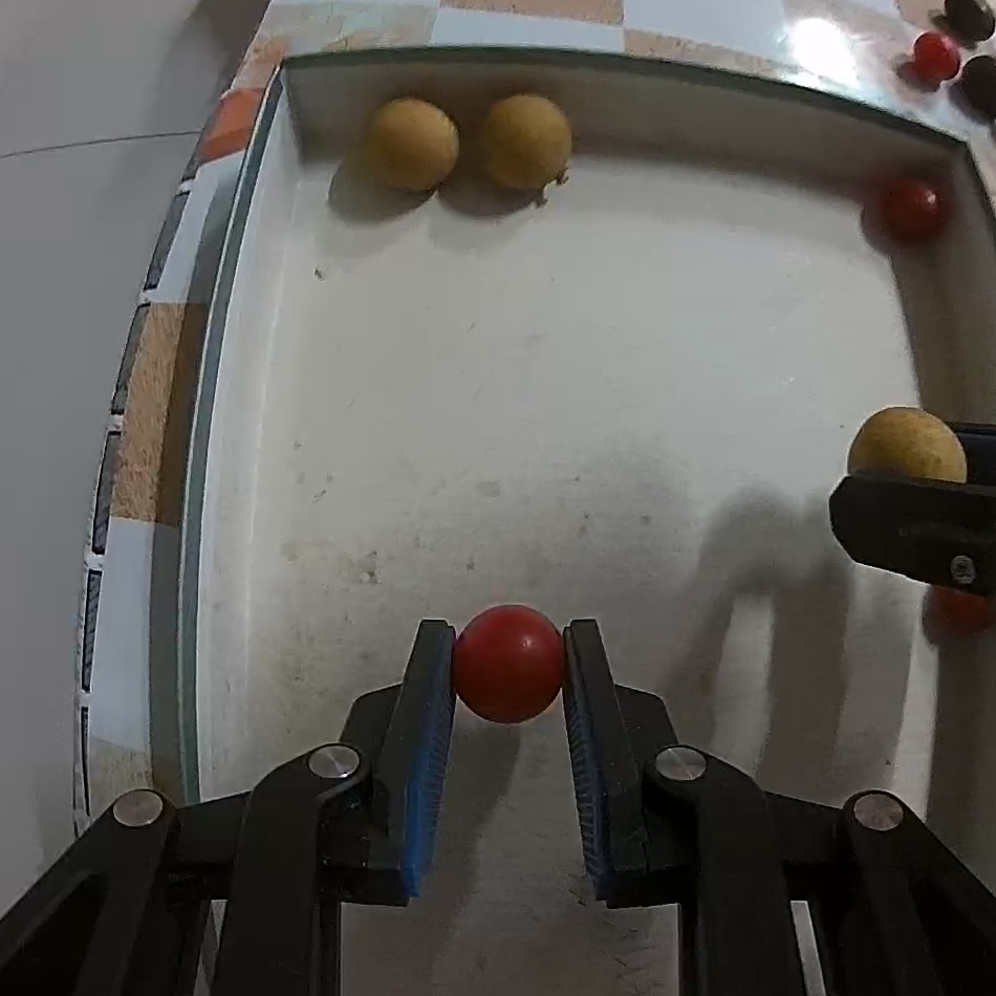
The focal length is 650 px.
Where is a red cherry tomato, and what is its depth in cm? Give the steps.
Position in the image: (505, 667)
Edge pixels: (509, 605), (509, 722)
Span in the image = 722 - 605 = 117 px
Real span: about 2.1 cm
Distance from the camera = focal length * real span / span in the image = 650 * 2.1 / 117 = 11.7 cm
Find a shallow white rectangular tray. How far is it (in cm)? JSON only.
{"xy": [599, 403], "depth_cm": 16.0}
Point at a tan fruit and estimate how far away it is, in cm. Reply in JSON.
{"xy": [902, 440], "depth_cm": 11.3}
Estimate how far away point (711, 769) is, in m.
0.08
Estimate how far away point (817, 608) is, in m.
0.15
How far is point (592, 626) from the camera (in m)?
0.12
